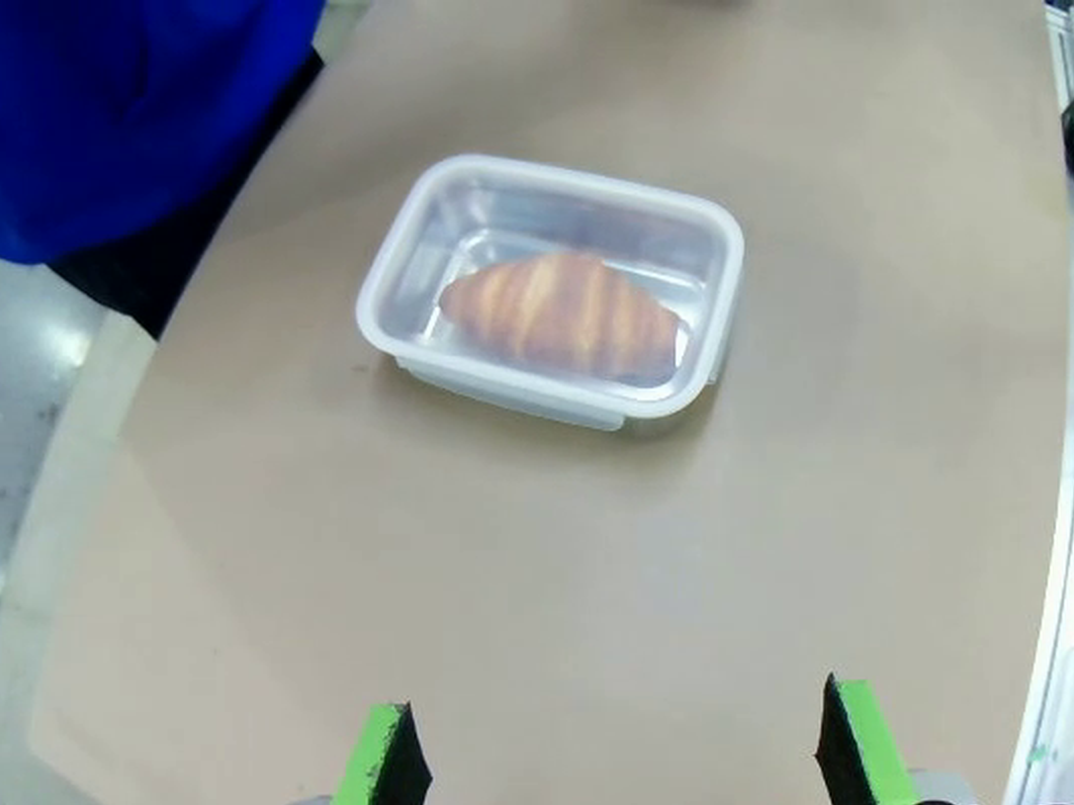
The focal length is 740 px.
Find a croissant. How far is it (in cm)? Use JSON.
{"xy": [561, 312], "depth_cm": 39.1}
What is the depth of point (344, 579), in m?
0.395
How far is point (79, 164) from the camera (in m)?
0.354
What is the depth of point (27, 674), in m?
1.333
